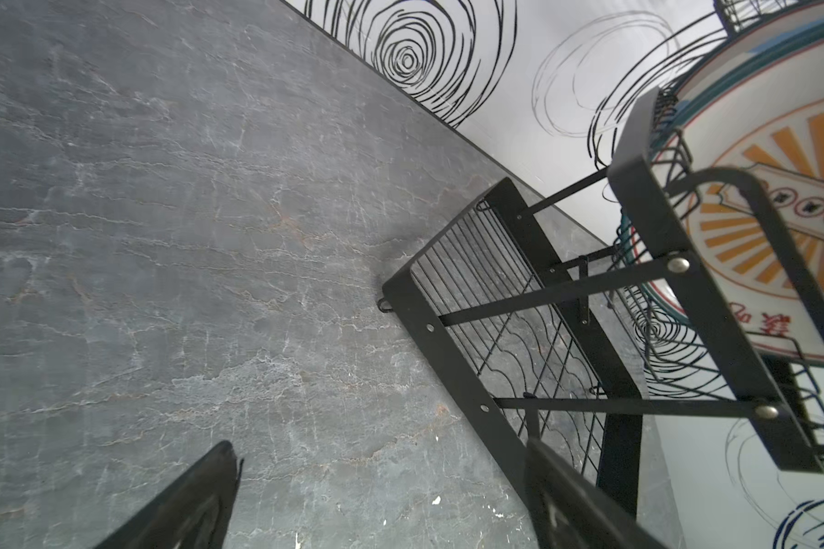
The dish rack at pixel (450, 365) within 5 inches of the fingers' ends?
Options: No | Yes
No
